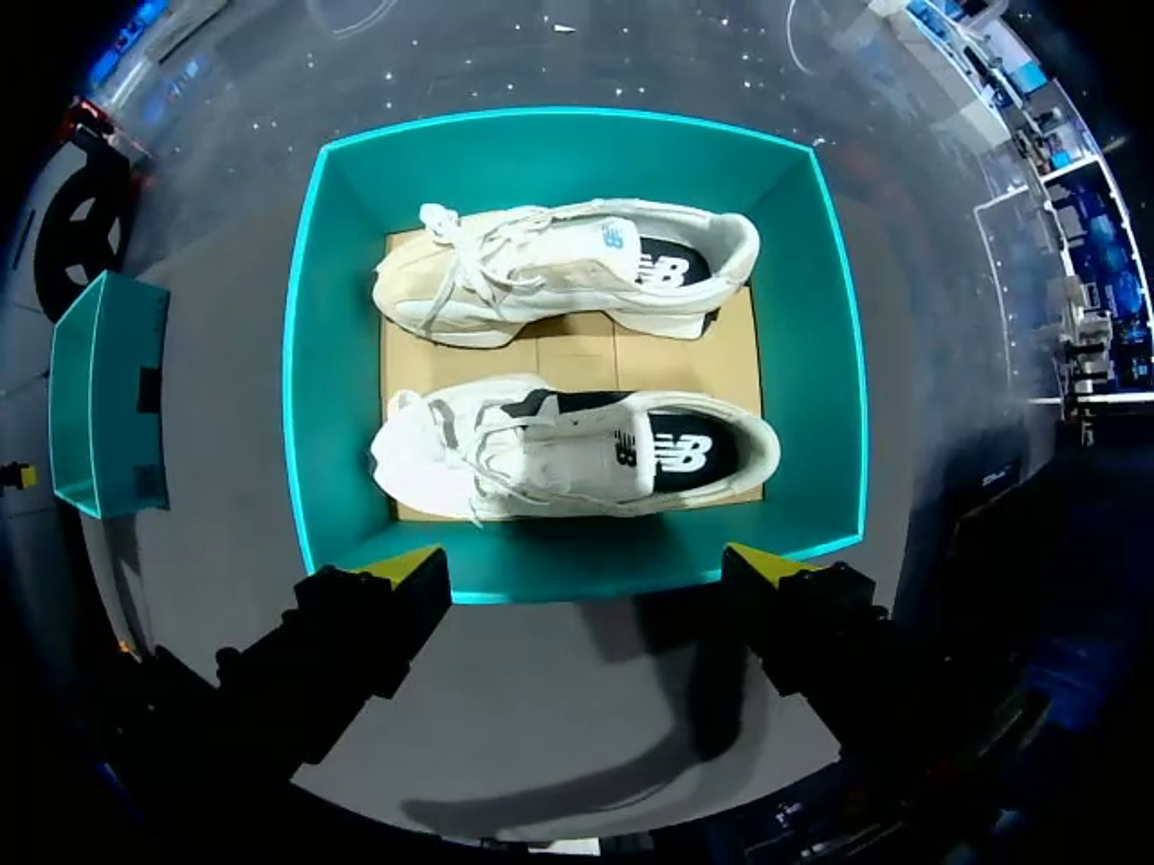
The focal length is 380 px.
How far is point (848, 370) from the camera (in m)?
0.220
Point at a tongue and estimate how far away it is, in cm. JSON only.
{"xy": [606, 464], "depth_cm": 22.5}
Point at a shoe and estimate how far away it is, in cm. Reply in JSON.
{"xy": [655, 265], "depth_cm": 28.8}
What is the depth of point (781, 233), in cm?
27.3
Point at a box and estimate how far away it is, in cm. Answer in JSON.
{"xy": [491, 161], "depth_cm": 23.1}
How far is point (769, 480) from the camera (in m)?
0.332
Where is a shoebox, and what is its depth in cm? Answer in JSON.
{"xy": [583, 352], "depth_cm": 32.6}
